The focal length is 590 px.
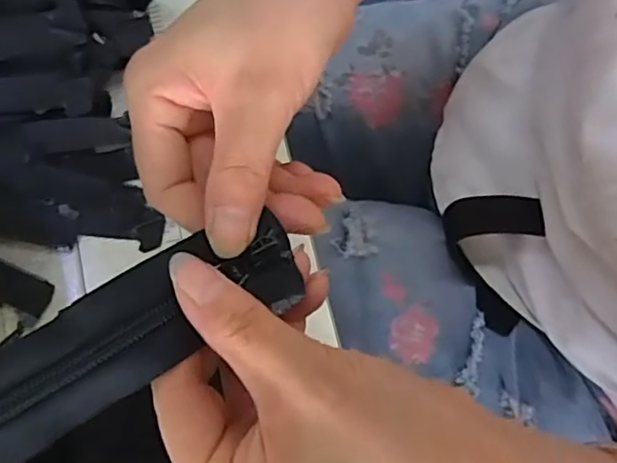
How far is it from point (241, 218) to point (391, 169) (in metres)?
0.313

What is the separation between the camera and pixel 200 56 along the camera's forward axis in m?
0.198

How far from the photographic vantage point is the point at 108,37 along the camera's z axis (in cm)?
27.9

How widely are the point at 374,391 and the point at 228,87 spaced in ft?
0.360

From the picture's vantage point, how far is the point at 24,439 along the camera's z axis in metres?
0.181

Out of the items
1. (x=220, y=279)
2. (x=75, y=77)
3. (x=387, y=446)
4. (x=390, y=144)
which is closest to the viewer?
(x=387, y=446)

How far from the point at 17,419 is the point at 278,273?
0.306ft

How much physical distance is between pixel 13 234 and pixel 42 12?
0.353 ft

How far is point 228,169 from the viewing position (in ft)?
0.654

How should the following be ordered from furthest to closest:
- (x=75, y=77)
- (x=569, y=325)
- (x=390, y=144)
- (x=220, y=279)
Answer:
1. (x=390, y=144)
2. (x=569, y=325)
3. (x=75, y=77)
4. (x=220, y=279)

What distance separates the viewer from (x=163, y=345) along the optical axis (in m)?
0.194

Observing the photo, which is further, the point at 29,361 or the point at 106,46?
the point at 106,46

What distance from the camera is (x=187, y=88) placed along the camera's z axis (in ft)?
0.662

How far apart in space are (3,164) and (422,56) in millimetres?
319

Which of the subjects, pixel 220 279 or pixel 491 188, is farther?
pixel 491 188

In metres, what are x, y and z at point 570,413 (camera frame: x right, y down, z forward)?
(0.162, 0.111, 0.387)

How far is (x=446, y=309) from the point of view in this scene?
0.401 metres

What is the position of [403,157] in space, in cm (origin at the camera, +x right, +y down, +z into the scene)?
(7.7, -6.4, 49.0)

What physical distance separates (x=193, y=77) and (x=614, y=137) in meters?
0.167

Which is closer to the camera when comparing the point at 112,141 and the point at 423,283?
the point at 112,141

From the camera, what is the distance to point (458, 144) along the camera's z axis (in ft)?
1.363

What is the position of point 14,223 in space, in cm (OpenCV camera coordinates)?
(-14.5, -0.5, 28.3)

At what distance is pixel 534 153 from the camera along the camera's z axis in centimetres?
36.8
